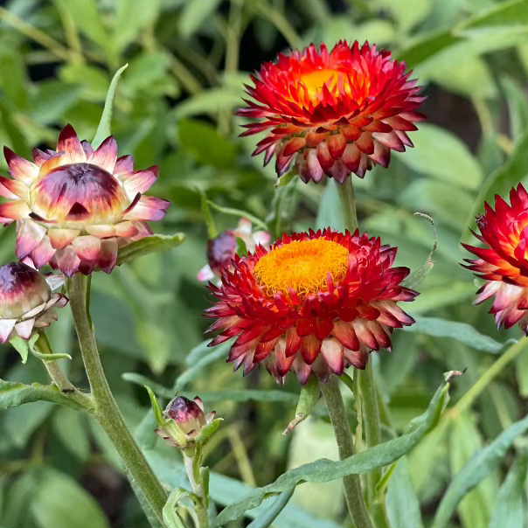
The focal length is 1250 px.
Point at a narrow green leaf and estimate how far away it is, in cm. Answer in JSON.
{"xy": [342, 466], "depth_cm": 25.6}
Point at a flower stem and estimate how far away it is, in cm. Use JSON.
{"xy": [368, 525], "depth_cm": 27.7}
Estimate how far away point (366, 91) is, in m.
0.29
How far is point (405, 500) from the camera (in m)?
0.35
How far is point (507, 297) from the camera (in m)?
0.26
